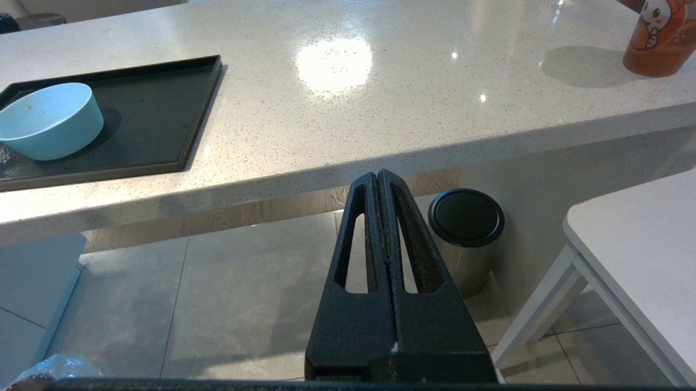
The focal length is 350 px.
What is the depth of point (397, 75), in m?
0.489
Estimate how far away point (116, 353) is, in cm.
112.4
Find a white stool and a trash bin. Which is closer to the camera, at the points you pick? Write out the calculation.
White stool: pixel (629, 228), depth ≈ 43.4 cm
Trash bin: pixel (465, 213), depth ≈ 96.8 cm
Depths: 43.4 < 96.8
Answer: white stool
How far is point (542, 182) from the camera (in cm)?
78.1
